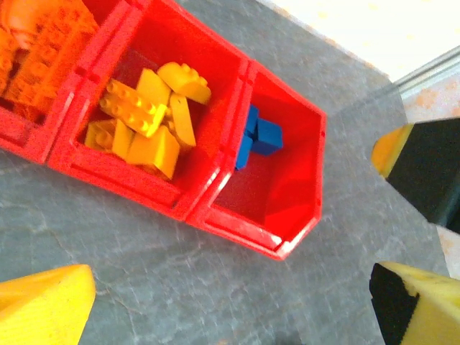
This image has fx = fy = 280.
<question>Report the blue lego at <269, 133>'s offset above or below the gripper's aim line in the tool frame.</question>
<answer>35 millimeters down</answer>
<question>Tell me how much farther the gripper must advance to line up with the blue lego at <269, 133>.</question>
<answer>about 266 millimeters</answer>
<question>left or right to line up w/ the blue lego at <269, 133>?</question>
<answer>right</answer>
